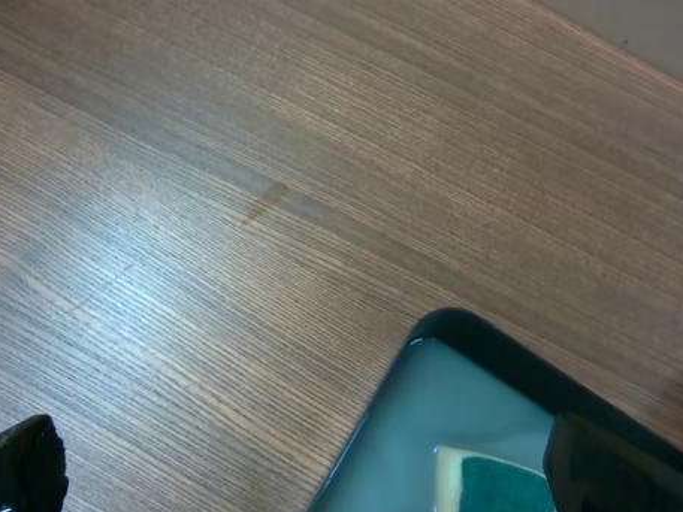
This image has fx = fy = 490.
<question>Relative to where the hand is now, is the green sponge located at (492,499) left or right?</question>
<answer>right</answer>
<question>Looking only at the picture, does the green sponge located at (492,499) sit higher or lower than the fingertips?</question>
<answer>lower</answer>
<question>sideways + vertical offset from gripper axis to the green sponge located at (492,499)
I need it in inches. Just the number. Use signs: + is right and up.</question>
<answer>(3.5, -4.9)</answer>
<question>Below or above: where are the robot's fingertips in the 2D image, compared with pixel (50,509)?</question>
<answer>above</answer>
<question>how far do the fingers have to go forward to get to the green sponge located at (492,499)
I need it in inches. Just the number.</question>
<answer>3.3</answer>
